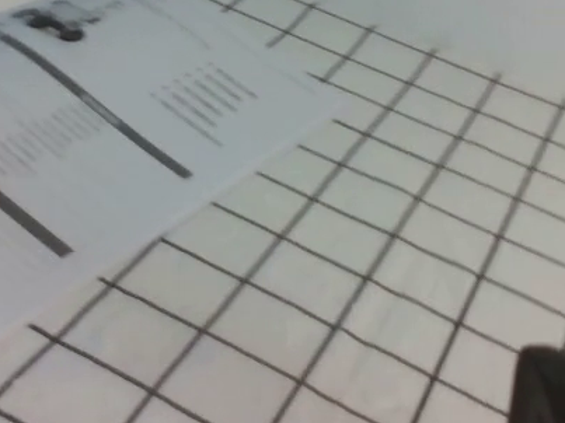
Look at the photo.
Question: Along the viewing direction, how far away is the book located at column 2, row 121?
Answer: 43.8 cm

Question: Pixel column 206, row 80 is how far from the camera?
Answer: 50.7 cm

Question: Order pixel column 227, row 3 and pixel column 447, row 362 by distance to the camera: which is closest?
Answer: pixel column 447, row 362

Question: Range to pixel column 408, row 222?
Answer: 45.7 cm

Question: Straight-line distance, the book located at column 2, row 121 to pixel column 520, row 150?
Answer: 30.4 cm

